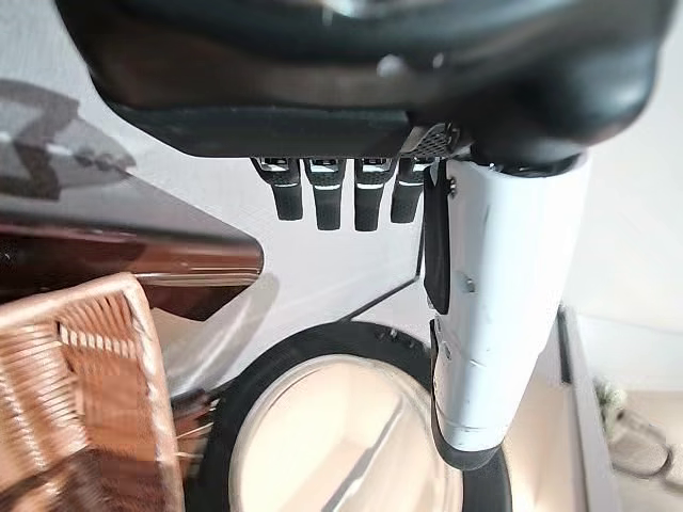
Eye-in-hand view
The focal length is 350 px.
(1) Order point column 346, row 447 and point column 636, row 221 by distance to the camera: which is closest?
Solution: point column 346, row 447
(2) Can you tell how far point column 625, row 201 is from the camera? No need to be exact. Don't use digits.
Solution: forty-seven inches
(3) How far is point column 346, row 447 located from point column 130, row 453? No need to be exact. Don't use digits.
Solution: fourteen inches
